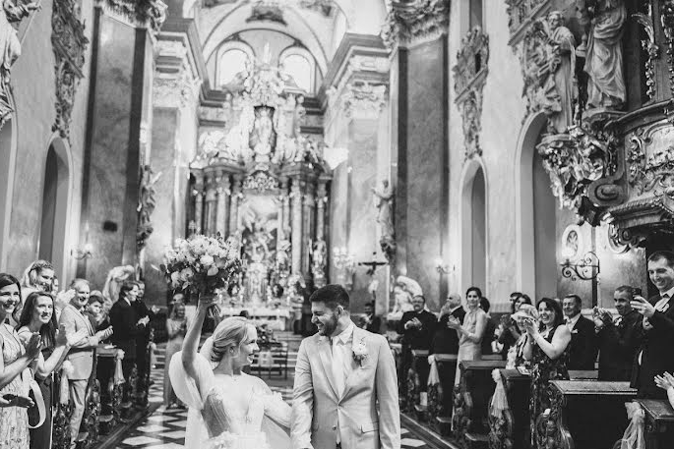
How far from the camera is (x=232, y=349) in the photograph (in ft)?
9.81

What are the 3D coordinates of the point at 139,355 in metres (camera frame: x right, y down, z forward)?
(-3.02, 2.00, 9.23)

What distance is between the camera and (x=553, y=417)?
4.75m

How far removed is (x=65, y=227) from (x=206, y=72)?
12.7m

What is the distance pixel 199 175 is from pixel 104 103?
928 cm

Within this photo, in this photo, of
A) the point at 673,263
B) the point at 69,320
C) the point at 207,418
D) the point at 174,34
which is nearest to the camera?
the point at 207,418

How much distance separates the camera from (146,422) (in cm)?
806

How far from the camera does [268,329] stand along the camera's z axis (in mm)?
14115

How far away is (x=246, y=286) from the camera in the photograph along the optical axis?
68.6 ft

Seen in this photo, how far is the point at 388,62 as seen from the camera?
63.4ft

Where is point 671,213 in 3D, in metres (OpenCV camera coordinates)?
(3.21, -0.10, 5.86)

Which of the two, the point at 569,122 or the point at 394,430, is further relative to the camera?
the point at 569,122

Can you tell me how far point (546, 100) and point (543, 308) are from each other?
4.11m

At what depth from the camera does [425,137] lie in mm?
14273

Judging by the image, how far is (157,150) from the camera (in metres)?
18.5

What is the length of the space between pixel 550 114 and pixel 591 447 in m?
4.58

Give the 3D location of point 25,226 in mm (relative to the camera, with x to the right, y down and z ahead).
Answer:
(-4689, 33, 9150)

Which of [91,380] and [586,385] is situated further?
[91,380]

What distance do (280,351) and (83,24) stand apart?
28.1 feet

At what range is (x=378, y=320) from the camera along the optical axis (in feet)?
38.7

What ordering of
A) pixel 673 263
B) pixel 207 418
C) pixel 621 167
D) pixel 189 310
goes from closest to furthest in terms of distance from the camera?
1. pixel 207 418
2. pixel 673 263
3. pixel 621 167
4. pixel 189 310

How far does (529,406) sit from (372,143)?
14.6 meters

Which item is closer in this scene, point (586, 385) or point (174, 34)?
point (586, 385)
